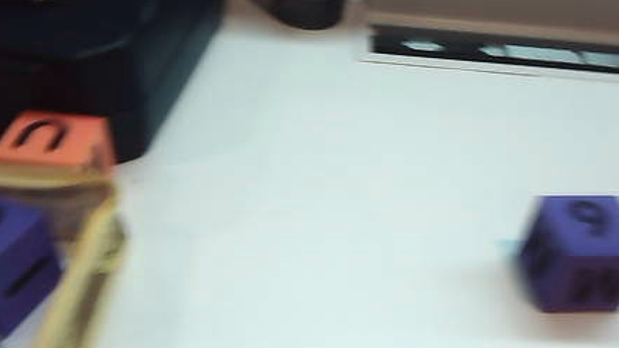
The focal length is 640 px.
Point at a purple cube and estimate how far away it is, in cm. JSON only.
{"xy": [582, 255], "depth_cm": 35.1}
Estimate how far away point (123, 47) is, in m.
0.41
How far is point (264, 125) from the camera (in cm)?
50.4
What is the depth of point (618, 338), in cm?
37.5
